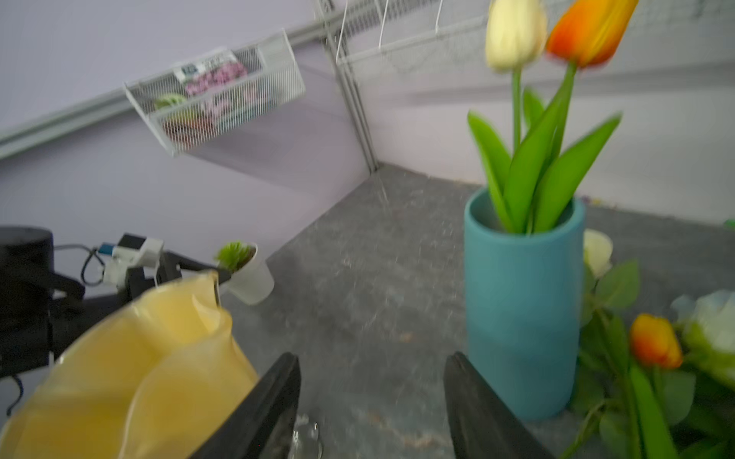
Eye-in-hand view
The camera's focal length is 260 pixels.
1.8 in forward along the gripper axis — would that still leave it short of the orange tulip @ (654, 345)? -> Yes.
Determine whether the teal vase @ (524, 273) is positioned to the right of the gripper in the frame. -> Yes.
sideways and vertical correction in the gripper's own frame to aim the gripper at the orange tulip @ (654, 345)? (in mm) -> Right 259 mm, then down 109 mm.
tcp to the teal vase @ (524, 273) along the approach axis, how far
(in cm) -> 6.7 cm.
